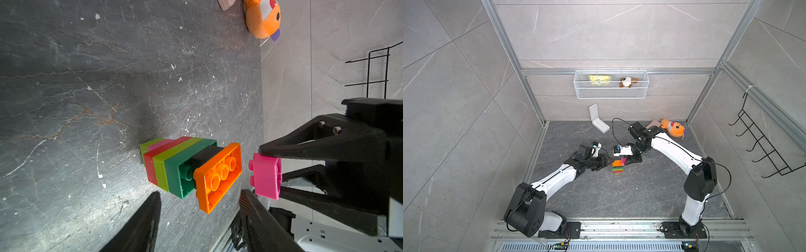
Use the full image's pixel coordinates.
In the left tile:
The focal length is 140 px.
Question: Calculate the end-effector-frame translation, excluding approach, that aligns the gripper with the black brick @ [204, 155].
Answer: right: 0.4 centimeters, then up: 0.3 centimeters

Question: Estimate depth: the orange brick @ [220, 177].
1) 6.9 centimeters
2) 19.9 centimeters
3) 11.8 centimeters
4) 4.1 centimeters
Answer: 3

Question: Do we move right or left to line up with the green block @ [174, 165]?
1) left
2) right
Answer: 1

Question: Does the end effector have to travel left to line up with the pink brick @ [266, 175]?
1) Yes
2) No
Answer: 2

